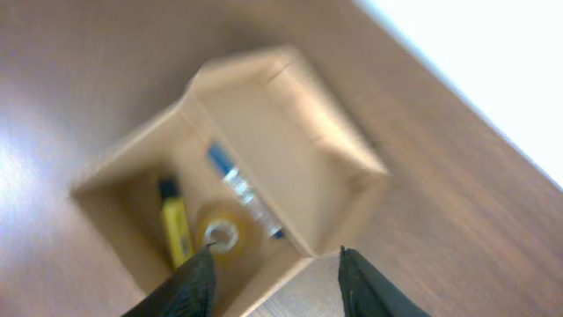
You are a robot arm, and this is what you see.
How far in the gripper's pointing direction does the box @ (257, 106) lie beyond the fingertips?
25 centimetres along the approach axis.
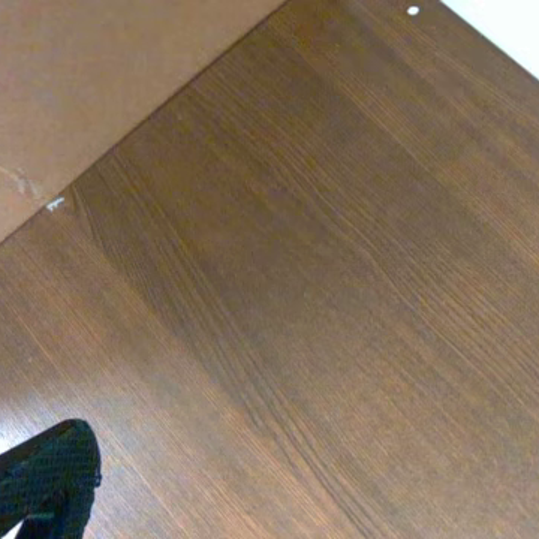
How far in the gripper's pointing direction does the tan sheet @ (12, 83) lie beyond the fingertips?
34 centimetres along the approach axis.
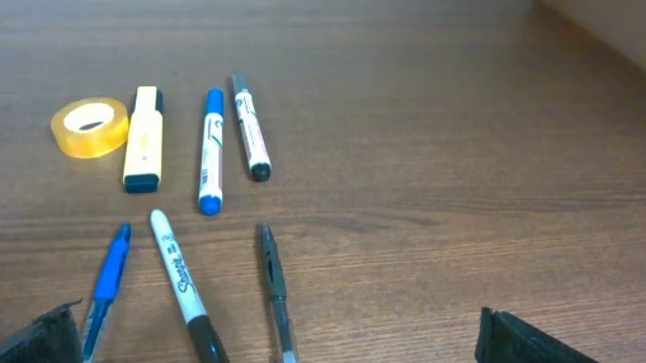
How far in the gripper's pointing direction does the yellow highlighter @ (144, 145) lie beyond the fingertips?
22 centimetres along the approach axis.
